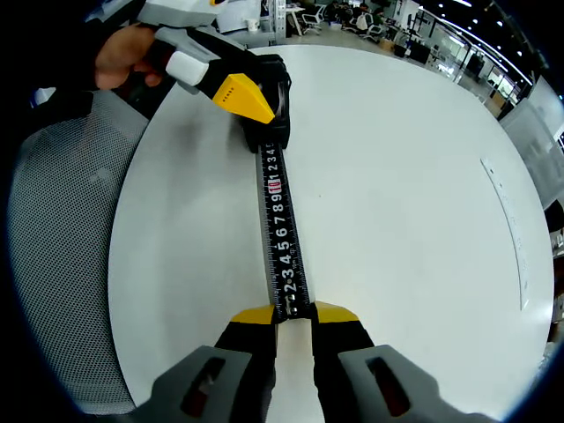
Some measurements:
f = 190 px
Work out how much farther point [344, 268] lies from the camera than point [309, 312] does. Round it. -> About 1 inch
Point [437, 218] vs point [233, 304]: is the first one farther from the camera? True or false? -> True
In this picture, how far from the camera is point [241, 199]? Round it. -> About 6 inches
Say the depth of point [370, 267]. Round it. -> About 5 inches
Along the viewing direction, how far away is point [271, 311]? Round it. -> About 4 inches
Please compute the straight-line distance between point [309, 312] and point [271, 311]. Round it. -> About 1 inch
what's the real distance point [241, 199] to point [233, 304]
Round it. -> About 3 inches
